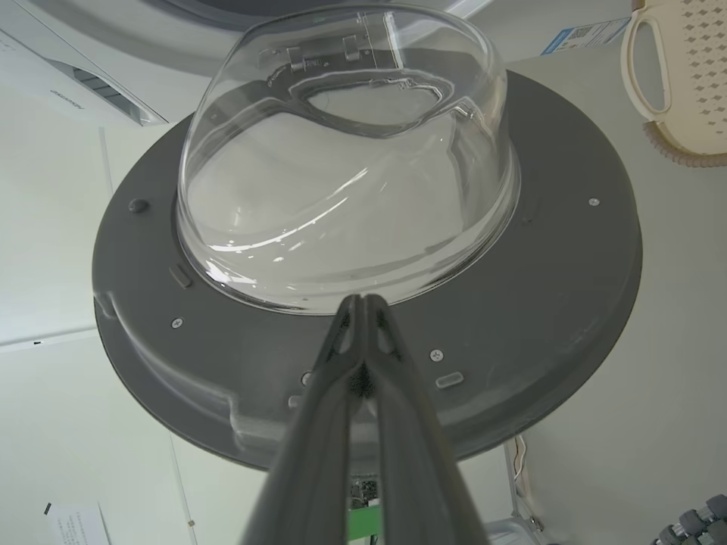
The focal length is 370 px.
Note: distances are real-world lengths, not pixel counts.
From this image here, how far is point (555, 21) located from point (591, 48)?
8.5cm

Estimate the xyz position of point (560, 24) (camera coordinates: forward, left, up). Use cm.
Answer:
(37.0, -18.7, 23.7)

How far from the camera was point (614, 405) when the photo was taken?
2.124ft

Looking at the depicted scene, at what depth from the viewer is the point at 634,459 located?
0.592m

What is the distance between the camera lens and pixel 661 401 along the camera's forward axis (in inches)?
21.15

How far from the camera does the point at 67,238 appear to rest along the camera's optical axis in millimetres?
759

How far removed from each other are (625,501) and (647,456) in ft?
0.381

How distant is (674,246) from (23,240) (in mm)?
1173

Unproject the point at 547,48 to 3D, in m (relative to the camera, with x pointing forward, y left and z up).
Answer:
(0.404, -0.192, 0.234)

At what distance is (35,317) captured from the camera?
29.64 inches

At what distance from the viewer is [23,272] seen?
0.750 meters

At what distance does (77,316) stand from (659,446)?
1.097m

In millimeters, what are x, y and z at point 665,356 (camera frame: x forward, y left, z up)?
(532, -437, -121)

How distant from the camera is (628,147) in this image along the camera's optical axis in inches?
23.26

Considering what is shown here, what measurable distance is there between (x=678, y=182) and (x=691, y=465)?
381 millimetres

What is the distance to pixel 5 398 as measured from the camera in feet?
2.481

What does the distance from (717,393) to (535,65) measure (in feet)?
1.485

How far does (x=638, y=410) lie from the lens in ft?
1.926
